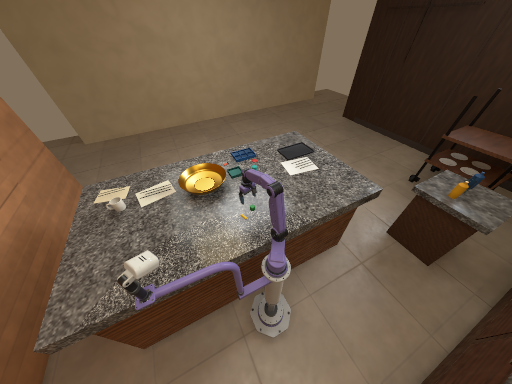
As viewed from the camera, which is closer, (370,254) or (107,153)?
(370,254)

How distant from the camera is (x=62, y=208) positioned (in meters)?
2.256

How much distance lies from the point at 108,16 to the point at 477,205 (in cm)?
582.8

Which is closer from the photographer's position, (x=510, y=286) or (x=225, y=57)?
(x=510, y=286)

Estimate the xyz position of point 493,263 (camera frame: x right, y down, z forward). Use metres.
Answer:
(2.610, 0.786, 1.997)

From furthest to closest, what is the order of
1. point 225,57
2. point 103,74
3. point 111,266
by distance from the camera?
point 225,57
point 103,74
point 111,266

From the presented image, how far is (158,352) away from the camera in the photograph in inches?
59.77

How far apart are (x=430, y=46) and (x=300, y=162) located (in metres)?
3.542

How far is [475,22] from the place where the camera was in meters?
2.594

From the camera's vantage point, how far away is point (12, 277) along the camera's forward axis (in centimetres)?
145.7

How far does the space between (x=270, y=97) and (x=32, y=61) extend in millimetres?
4958

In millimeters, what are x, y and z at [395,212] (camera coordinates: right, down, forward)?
(1952, 287, 2543)

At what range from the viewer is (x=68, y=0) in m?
2.940

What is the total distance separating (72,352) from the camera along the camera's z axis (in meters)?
1.530

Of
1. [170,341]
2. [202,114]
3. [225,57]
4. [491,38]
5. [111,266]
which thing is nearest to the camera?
[111,266]

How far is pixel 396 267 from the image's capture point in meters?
1.988

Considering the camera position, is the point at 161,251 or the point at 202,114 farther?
the point at 202,114

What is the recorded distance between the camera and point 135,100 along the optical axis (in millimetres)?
4107

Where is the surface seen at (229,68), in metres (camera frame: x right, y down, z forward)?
(-0.664, -3.096, 4.556)

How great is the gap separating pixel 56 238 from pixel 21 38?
354.9cm

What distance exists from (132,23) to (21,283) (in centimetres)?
435.1

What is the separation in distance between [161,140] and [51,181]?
2.301 meters

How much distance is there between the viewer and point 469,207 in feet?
5.247
